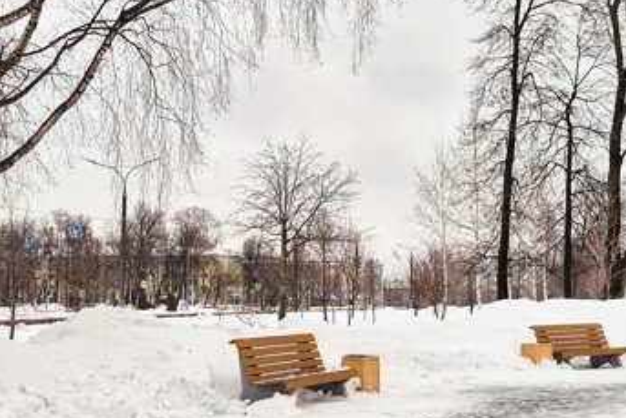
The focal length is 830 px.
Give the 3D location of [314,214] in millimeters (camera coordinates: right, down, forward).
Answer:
(78, 258, 37406)

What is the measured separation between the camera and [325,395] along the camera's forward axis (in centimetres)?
1018

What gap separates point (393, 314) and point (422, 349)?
104 ft

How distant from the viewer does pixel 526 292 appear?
6942cm

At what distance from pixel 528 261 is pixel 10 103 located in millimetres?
20911

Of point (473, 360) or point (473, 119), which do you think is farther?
point (473, 119)

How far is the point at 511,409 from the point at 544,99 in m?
17.4

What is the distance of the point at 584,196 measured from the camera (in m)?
26.2

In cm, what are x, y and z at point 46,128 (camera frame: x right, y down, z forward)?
(-291, -87, 902)

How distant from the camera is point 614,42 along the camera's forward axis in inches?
967

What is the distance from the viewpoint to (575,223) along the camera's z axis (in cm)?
2731

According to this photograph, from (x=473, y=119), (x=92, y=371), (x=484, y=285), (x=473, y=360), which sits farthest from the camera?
(x=484, y=285)

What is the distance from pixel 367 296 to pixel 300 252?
1850 centimetres

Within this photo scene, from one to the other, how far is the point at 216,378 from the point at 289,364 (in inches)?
36.6

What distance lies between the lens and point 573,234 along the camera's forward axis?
27.7 m

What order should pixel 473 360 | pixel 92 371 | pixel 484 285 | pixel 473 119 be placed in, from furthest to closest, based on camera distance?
pixel 484 285 > pixel 473 119 > pixel 473 360 > pixel 92 371

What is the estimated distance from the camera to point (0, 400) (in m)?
7.08

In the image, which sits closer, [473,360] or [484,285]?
[473,360]

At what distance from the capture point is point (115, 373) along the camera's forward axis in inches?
329

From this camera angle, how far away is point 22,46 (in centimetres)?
897

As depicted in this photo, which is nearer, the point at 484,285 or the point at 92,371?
the point at 92,371

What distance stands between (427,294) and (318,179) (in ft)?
28.2

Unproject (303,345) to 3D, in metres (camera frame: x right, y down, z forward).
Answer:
(-0.11, 1.69, 10.17)
